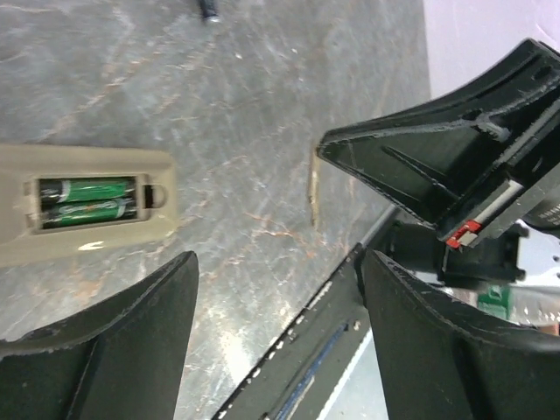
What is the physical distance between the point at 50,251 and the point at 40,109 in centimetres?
6.4

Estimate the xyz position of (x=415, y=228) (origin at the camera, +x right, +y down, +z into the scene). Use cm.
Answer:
(17.2, 2.4, 47.8)

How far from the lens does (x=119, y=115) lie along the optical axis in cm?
20.0

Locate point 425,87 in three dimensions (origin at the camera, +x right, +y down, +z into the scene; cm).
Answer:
(23.9, -20.2, 61.5)

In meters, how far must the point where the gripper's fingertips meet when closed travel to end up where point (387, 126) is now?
0.099

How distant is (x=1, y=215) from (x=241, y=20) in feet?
0.660

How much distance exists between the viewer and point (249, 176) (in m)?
0.284

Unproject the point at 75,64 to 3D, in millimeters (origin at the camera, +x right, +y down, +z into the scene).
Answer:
(-98, -70, 181)

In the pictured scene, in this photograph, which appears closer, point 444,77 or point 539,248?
point 539,248

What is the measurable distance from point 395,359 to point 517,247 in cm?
36.6

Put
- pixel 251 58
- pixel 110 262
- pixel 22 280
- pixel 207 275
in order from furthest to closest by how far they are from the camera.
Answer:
pixel 251 58 → pixel 207 275 → pixel 110 262 → pixel 22 280

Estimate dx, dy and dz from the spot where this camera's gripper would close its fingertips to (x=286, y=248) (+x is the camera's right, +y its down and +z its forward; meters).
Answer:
(0.006, 0.014, 0.177)

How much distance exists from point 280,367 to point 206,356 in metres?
0.092

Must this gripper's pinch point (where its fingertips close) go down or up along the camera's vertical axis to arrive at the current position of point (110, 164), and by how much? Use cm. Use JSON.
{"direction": "up", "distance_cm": 4.0}

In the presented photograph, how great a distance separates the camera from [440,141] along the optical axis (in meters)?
0.193

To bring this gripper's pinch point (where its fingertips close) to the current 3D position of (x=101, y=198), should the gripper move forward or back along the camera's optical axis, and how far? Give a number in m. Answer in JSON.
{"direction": "forward", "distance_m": 0.024}

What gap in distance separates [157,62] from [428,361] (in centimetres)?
20.5

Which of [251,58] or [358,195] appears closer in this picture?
[251,58]

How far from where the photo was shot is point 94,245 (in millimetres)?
175

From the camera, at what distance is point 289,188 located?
324mm

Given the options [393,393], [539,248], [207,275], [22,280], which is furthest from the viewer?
[539,248]

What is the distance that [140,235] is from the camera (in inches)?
7.56

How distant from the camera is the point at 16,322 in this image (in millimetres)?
167

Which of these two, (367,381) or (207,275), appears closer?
(207,275)

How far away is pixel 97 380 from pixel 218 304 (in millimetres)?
198

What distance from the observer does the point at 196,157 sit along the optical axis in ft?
0.796

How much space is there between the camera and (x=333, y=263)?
39.4 centimetres
